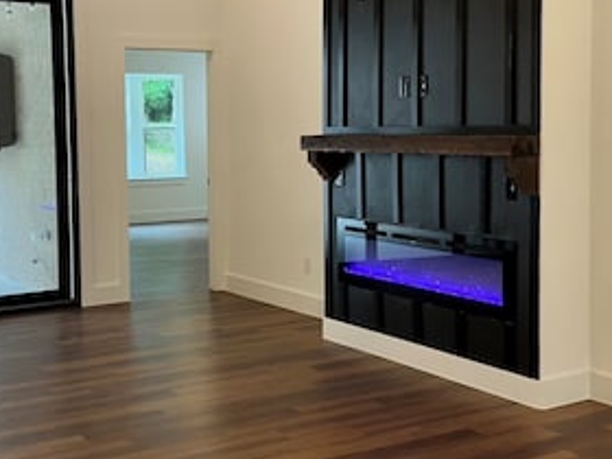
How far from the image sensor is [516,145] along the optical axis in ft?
15.3

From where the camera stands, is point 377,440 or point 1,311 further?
point 1,311

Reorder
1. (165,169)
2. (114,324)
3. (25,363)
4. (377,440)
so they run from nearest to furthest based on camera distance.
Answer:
(377,440), (25,363), (114,324), (165,169)

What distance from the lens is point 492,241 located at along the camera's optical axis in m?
5.02

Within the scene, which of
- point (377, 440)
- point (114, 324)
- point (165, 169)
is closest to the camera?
point (377, 440)

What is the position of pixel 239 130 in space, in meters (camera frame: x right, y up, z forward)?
(-0.55, 0.81, 7.72)

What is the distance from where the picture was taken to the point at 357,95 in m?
5.76

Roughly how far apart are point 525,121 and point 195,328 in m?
2.88

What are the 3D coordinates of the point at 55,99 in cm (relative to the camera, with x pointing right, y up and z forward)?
(-194, 101, 724)

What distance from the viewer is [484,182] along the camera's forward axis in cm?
503

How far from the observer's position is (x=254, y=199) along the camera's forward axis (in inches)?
301

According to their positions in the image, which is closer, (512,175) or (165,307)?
(512,175)

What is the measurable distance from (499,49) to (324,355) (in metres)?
2.14

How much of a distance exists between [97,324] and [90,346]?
67 cm

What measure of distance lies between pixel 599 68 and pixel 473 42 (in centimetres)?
63

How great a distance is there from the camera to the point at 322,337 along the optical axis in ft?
20.7

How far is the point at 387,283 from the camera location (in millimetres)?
5733

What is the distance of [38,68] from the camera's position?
23.7ft

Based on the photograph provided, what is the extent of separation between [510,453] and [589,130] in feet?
5.56

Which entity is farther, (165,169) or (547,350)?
(165,169)

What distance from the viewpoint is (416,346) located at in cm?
556

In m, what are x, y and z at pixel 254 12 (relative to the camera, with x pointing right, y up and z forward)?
(-0.41, 1.71, 7.43)

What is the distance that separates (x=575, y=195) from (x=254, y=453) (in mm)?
2063
